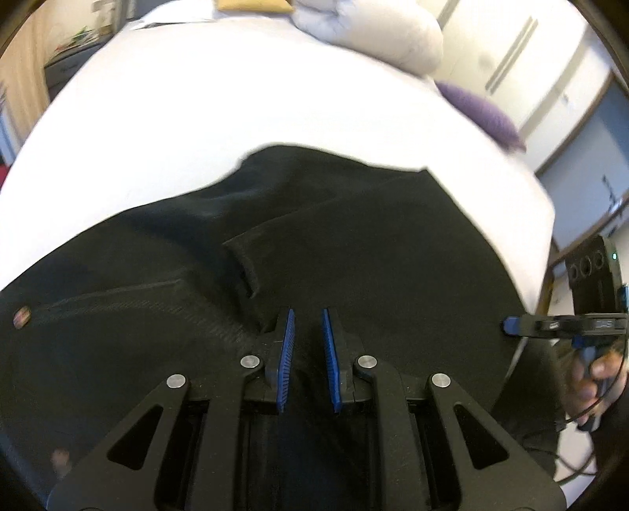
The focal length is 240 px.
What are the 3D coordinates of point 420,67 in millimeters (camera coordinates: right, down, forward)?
(493, -827, 768)

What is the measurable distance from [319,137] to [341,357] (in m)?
0.293

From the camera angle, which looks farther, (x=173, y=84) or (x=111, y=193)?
(x=173, y=84)

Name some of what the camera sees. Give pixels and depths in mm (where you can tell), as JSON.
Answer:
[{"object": "white duvet", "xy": [374, 35]}, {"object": "purple cushion", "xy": [484, 113], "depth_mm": 652}, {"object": "white bed", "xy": [236, 110], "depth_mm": 298}]

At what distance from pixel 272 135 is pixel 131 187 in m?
0.180

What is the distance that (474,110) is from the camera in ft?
2.214

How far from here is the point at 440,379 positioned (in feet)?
0.226

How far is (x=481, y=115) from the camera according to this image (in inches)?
25.97

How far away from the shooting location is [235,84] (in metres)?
0.347

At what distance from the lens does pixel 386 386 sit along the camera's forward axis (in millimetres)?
67

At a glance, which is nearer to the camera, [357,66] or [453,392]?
[453,392]

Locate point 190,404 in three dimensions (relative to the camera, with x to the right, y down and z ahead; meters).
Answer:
(-0.039, 0.050, 0.062)

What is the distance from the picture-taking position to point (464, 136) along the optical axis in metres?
0.566

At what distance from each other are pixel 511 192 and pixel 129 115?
86.2 centimetres

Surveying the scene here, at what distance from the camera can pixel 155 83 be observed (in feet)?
0.999

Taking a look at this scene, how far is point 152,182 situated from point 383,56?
3.264 feet

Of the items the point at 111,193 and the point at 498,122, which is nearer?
the point at 111,193

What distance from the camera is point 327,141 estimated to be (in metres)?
0.305
